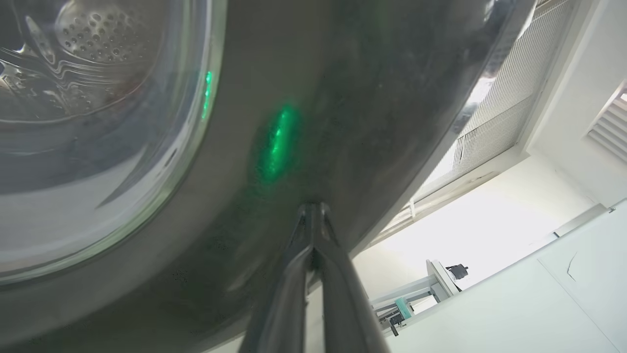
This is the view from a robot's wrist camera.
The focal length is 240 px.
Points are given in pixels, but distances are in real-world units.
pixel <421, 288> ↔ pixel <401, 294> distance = 12 cm
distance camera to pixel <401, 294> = 144 cm
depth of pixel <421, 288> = 142 cm
